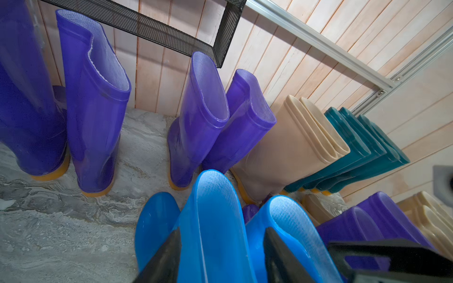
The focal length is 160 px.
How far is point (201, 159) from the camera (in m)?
0.294
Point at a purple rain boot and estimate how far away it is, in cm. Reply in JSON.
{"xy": [195, 129], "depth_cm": 24.2}
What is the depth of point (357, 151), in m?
0.369
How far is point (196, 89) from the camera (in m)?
0.231
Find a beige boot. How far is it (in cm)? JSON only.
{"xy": [295, 150], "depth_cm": 31.9}
